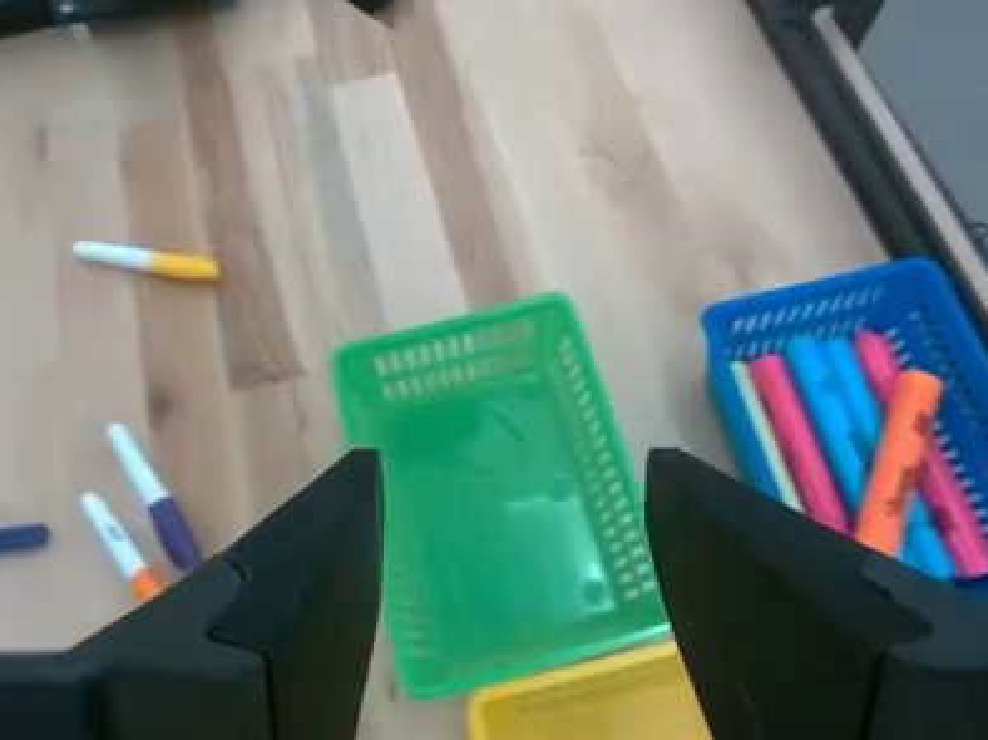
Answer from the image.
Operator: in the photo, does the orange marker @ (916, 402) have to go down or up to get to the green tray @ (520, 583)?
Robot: down
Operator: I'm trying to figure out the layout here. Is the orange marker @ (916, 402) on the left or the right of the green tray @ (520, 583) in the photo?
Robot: right
